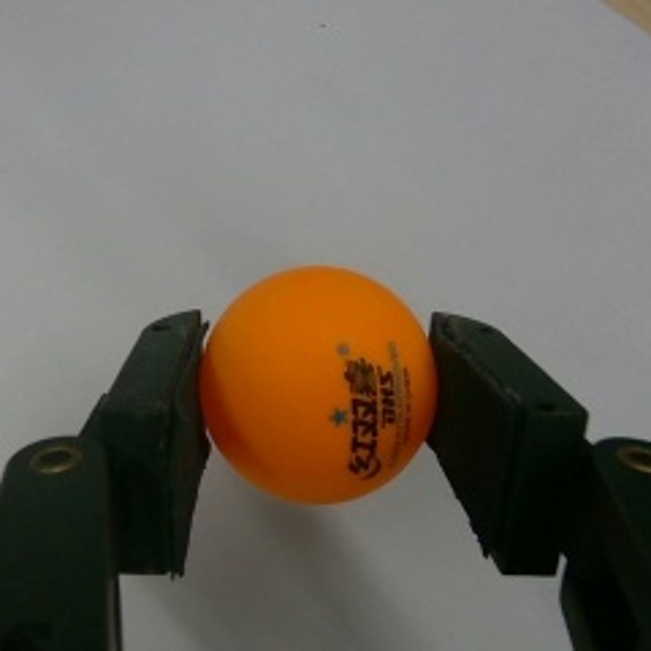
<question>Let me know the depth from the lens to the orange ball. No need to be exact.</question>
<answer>roughly 78 mm</answer>
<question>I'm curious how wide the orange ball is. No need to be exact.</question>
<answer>roughly 35 mm</answer>
